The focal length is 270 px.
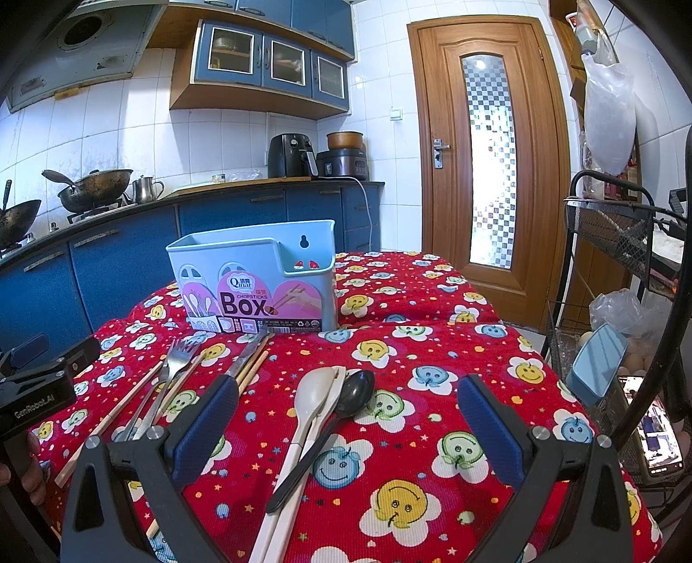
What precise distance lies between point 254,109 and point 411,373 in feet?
5.519

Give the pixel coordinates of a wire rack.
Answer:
[613, 242]

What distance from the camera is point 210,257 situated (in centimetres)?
24.5

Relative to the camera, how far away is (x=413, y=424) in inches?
5.99

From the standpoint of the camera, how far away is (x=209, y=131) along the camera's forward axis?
1.080 metres

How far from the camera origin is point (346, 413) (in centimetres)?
15.9

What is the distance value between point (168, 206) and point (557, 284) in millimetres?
1788

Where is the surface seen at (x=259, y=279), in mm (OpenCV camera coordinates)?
(-87, -21, 253)

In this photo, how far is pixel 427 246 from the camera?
154.6cm

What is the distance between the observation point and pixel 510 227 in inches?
47.72

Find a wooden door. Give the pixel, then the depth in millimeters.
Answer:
(488,151), 1126 millimeters

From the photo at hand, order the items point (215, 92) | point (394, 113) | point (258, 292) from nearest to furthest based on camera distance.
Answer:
point (258, 292) → point (215, 92) → point (394, 113)

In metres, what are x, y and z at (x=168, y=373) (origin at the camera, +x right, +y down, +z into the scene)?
(-0.164, 0.066, 0.198)

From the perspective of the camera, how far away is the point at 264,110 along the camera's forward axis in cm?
126.0

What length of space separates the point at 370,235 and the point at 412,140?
2.178ft

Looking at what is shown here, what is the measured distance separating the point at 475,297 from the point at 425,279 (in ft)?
0.313

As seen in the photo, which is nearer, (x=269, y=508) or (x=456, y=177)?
(x=269, y=508)

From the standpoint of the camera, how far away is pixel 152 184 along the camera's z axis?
0.866 m

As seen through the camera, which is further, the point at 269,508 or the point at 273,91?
the point at 273,91

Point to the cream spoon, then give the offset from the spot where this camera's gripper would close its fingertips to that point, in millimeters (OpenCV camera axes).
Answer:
(313, 389), offset (-25, 27, 51)
